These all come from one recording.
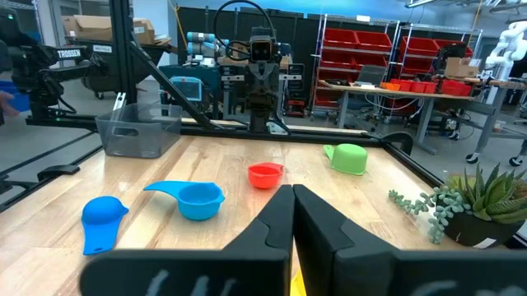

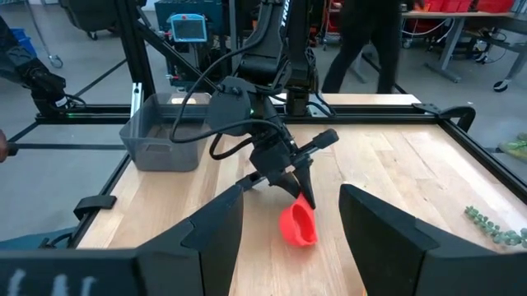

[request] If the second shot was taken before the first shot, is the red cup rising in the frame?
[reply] Yes
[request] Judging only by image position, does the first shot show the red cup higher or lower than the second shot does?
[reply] Higher
